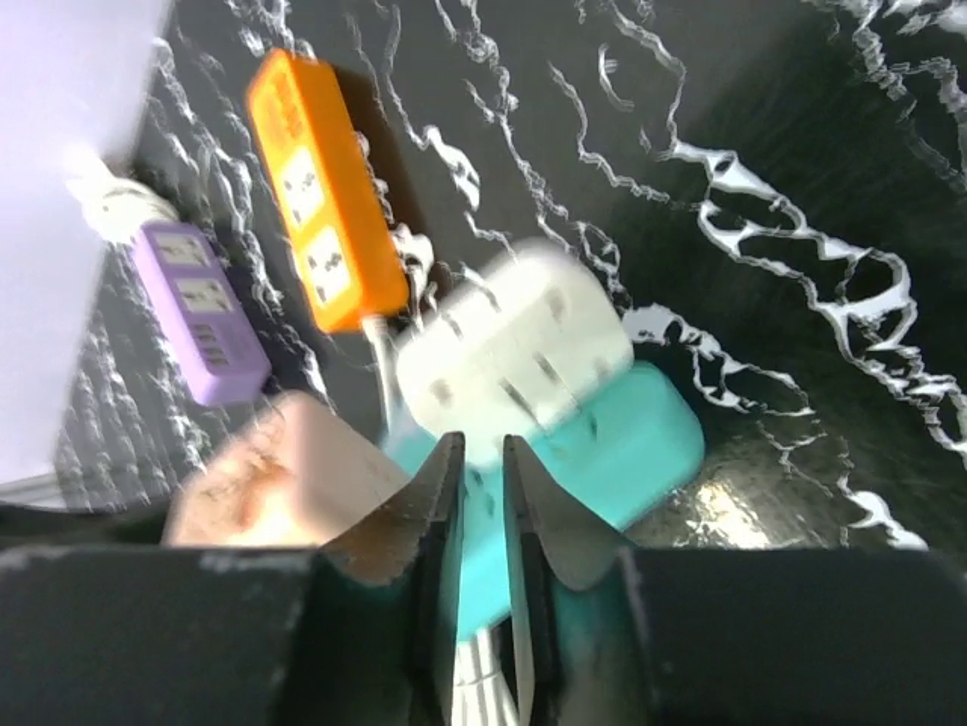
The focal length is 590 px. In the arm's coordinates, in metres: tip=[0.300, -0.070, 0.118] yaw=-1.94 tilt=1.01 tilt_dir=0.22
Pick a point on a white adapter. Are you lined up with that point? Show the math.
White adapter: at (511, 324)
Where the gripper would land if lowered vertically: (589, 419)
Error right in the image ≈ -0.007 m
Error up in the image ≈ 0.030 m
Image right, in the arm's axes = (cos(yaw), sin(yaw)) = (cos(-1.94), sin(-1.94)) = (-0.361, -0.933)
Image up, in the arm's axes = (-sin(yaw), cos(yaw)) = (0.933, -0.361)
Move = error right × image right + error up × image up = -0.007 × (-0.361, -0.933) + 0.030 × (0.933, -0.361) = (0.031, -0.004) m
New position = tip + move = (0.300, -0.070) + (0.031, -0.004) = (0.331, -0.074) m
Length of the move = √(0.031² + (-0.004)²) = 0.031 m
Lined up (within 0.02 m)? 0.031 ≥ 0.02, so no
